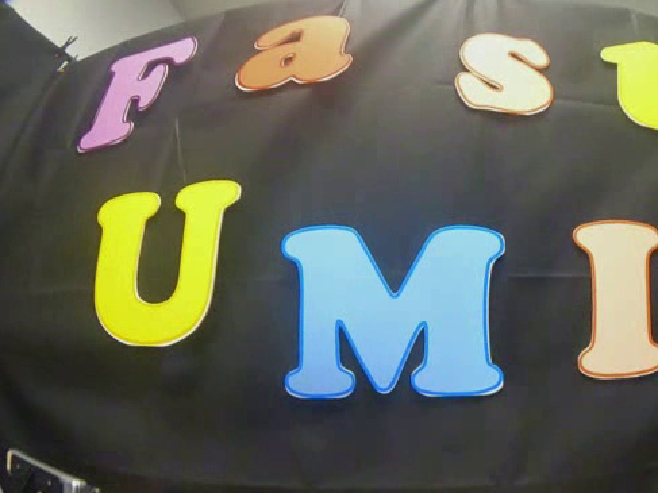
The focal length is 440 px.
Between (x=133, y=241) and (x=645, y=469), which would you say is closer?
(x=645, y=469)

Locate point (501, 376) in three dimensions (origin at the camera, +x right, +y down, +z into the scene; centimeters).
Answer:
(26.6, 22.9, 60.9)

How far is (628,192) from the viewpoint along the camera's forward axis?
0.643 meters

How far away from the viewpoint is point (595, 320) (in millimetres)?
597

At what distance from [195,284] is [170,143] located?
319 millimetres

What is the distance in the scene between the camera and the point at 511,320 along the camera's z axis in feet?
2.061

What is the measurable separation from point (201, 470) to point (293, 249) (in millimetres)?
470

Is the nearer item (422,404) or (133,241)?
(422,404)

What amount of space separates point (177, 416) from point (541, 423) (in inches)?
25.05

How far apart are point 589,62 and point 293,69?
59.2 centimetres

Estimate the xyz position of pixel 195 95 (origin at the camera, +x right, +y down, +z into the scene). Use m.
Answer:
(-0.302, -0.358, 0.820)

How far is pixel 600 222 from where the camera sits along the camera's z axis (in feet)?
2.094

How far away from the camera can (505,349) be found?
619 millimetres

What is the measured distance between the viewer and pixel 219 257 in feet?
2.430

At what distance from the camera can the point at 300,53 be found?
32.23 inches

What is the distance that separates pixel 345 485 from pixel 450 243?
1.586 feet

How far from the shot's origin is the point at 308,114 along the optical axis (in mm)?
775

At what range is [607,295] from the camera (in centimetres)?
60.4

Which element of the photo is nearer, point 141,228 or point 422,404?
point 422,404

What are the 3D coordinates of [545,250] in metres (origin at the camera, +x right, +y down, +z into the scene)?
(0.348, -0.001, 0.646)

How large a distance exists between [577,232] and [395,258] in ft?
1.021
